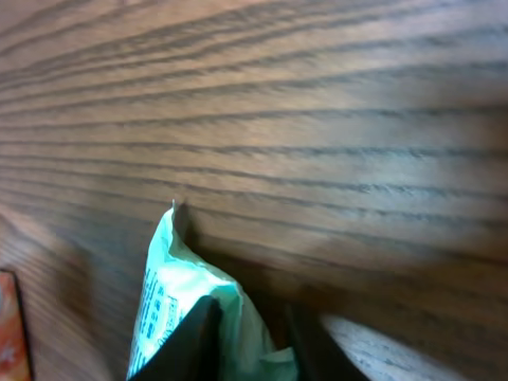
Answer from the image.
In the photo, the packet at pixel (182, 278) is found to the left of the gripper.
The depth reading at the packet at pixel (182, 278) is ten centimetres.
